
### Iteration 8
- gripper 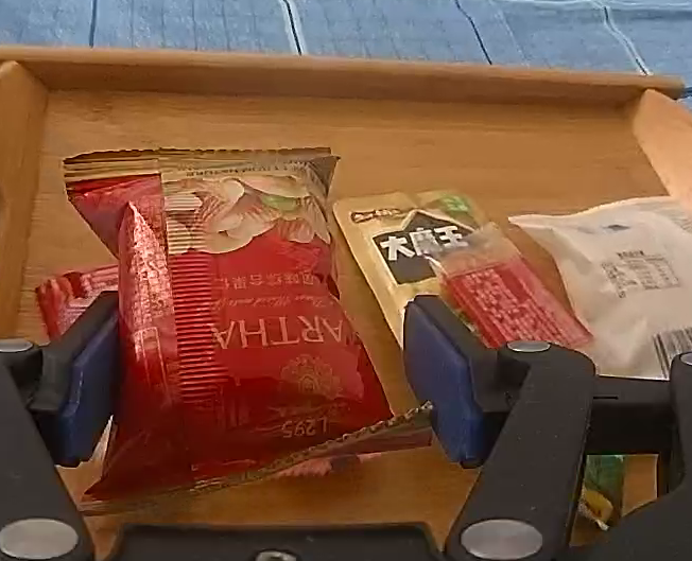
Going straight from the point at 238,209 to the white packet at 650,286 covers 0.192 m.
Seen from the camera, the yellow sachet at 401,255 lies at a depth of 0.304 m.

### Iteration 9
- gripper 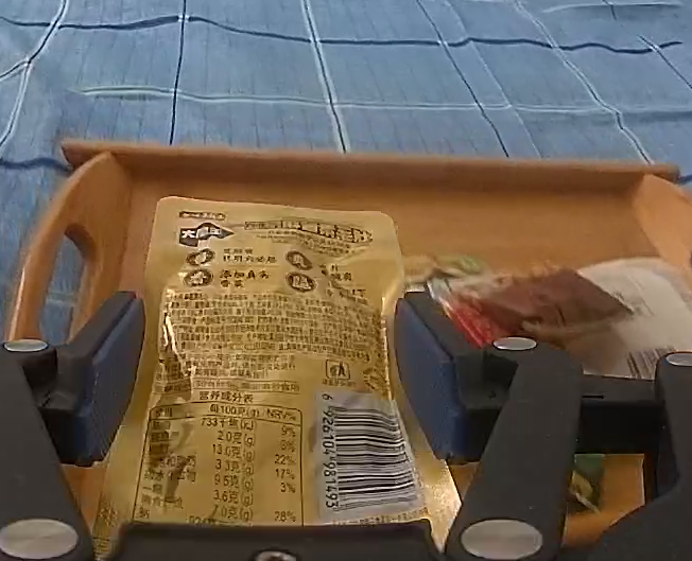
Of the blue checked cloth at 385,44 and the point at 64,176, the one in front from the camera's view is the point at 64,176.
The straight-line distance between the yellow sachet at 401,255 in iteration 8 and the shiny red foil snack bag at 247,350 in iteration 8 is 0.179 m.
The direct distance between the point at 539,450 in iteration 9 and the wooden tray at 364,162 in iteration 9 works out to 0.372 m.
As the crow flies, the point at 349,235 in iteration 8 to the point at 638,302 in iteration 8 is 0.115 m.
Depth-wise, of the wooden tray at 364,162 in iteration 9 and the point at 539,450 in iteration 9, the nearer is the point at 539,450 in iteration 9.
